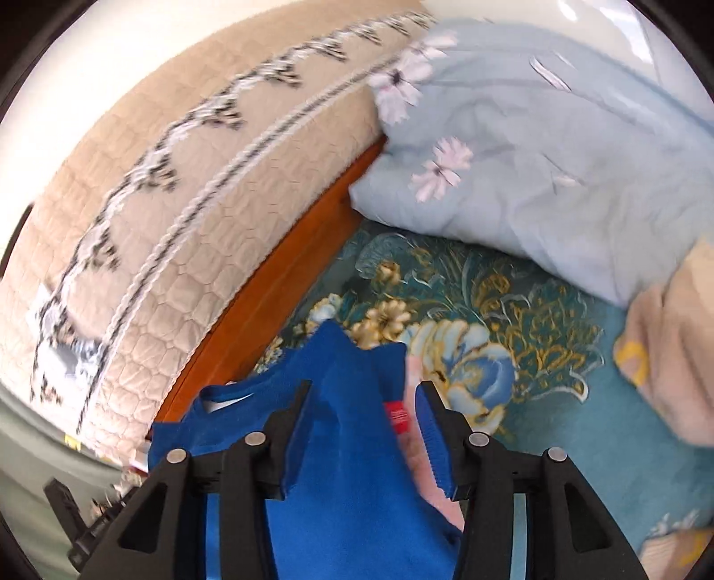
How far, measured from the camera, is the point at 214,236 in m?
0.41

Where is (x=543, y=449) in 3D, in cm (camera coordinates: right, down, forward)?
(19.7, 14.6, 22.4)

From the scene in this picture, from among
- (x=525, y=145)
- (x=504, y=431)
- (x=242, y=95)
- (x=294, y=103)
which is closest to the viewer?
(x=504, y=431)

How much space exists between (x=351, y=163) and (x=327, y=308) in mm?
330

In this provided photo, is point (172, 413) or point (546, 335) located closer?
point (546, 335)

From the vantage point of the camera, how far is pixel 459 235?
40.8cm

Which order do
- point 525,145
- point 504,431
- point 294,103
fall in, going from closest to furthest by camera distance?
1. point 504,431
2. point 525,145
3. point 294,103

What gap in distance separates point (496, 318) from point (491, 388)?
9.7 centimetres

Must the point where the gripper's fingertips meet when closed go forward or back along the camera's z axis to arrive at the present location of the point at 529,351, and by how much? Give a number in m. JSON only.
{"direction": "forward", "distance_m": 0.163}

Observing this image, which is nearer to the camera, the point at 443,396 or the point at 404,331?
the point at 443,396

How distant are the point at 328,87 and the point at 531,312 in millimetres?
579

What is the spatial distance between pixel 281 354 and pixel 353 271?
0.710 feet

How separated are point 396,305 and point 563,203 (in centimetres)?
30.9

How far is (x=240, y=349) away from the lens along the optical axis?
0.53 meters

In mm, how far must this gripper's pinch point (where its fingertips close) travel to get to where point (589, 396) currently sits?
276

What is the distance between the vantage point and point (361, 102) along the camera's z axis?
0.49 meters

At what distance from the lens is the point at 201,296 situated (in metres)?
0.42

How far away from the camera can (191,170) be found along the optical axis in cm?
34.6

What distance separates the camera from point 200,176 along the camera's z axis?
0.36m

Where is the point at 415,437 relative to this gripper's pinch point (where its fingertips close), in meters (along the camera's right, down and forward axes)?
(0.054, 0.090, 0.131)

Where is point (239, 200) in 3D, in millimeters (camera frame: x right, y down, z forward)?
(-215, -199, 416)

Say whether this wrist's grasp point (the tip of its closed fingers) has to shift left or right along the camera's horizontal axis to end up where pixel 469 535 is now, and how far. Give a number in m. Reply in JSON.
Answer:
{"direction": "right", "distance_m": 0.023}

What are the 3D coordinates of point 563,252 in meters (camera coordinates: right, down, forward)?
(0.258, -0.079, 0.276)

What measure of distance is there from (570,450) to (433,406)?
0.25 meters

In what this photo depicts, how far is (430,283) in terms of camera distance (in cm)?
42.6

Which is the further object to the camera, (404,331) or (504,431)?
(404,331)

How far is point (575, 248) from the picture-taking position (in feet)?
0.86
